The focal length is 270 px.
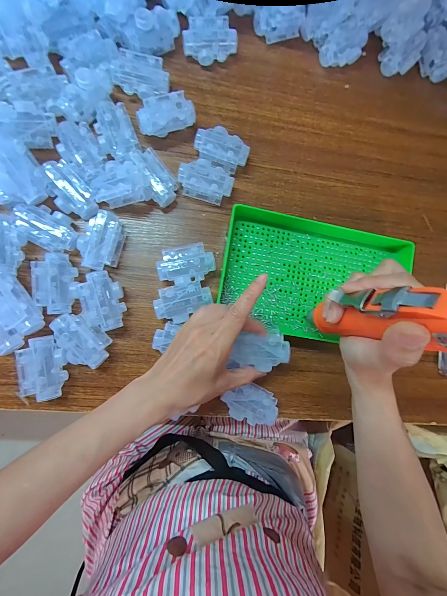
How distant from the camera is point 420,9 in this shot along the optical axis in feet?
1.226

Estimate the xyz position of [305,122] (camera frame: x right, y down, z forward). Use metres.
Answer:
(0.118, -0.251, 0.393)

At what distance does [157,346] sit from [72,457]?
131 mm

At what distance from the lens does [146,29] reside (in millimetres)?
332

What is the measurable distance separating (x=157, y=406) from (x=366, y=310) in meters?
0.199

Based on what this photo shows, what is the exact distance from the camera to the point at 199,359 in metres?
0.257

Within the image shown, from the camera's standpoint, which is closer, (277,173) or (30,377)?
(30,377)

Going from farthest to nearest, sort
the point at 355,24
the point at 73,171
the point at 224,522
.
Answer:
the point at 355,24, the point at 73,171, the point at 224,522

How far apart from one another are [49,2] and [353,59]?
391 mm

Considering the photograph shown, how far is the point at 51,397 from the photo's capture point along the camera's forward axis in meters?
0.308

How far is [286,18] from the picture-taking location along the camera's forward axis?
0.371m

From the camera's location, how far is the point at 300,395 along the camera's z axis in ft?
1.203

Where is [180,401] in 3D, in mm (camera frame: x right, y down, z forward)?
(-41, 98, 261)

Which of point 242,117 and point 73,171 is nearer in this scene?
point 73,171

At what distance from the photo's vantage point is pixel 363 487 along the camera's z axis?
0.282 m

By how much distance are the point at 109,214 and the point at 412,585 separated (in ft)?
1.559

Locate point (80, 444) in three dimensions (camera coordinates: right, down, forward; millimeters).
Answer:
(-125, 128, 239)

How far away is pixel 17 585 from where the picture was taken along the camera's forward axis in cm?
86.7

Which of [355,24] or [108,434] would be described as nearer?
[108,434]

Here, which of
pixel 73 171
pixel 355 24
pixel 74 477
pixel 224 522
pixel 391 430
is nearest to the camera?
pixel 74 477

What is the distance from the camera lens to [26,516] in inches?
8.46

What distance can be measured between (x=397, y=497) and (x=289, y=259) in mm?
271
